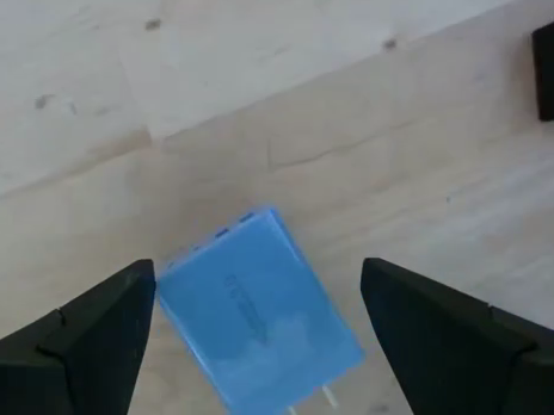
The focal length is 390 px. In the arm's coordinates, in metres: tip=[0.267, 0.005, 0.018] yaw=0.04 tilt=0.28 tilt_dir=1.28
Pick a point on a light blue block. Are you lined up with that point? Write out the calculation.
Light blue block: pixel (260, 314)
Going straight down, the gripper lands at: (256, 271)
Offset right in the image ≈ 0.001 m
Offset up in the image ≈ -0.011 m
Image right, in the arm's axes = (cos(yaw), sin(yaw)) = (cos(0.04), sin(0.04)) = (0.999, 0.040)
Image up, in the arm's axes = (-sin(yaw), cos(yaw)) = (-0.040, 0.999)
Move = offset right * image right + offset up * image up = 0.001 * (0.999, 0.040) + (-0.011) * (-0.040, 0.999) = (0.001, -0.011) m
New position = tip + move = (0.267, 0.005) + (0.001, -0.011) = (0.268, -0.006) m
Distance to move = sqrt(0.001^2 + (-0.011)^2) = 0.011 m
Lined up (within 0.02 m)? 0.011 < 0.02, so yes
